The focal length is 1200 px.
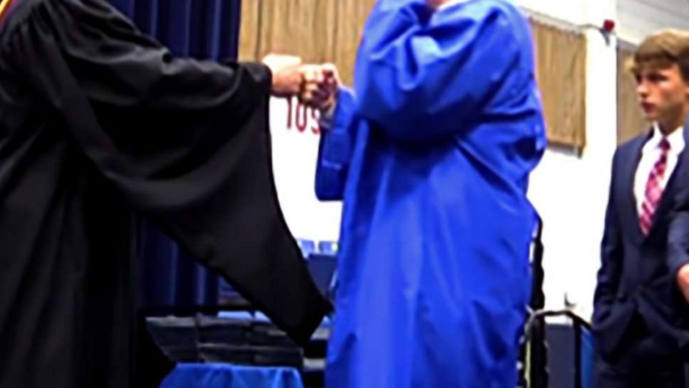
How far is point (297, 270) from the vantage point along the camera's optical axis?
254 cm

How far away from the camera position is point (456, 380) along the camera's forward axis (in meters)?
2.20

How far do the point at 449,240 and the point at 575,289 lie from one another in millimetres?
9327

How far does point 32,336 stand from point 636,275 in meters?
1.42

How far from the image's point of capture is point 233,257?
8.24 feet

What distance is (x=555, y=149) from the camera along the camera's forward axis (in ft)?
37.1

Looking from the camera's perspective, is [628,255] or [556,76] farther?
[556,76]

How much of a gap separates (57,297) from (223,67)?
0.59 m

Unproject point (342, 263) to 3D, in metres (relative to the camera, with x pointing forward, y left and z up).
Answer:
(2.36, 0.00, -0.14)

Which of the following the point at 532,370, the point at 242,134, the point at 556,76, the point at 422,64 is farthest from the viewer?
the point at 556,76

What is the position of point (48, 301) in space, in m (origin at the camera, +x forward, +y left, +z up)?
(2.45, 0.59, -0.21)

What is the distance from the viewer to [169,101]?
8.17 ft

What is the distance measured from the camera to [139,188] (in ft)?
8.06

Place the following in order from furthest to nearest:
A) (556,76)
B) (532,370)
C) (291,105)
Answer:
(556,76) > (291,105) > (532,370)

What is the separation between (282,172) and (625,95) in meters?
4.64

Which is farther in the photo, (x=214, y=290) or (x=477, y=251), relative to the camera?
(x=214, y=290)

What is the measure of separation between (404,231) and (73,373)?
2.46ft

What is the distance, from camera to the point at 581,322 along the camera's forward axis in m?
5.01

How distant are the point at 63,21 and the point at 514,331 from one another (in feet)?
3.64

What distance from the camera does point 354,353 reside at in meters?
2.27

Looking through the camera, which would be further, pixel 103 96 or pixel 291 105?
pixel 291 105

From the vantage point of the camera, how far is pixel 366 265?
229 centimetres

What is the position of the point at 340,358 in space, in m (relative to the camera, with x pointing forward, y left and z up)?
(2.29, 0.01, -0.31)
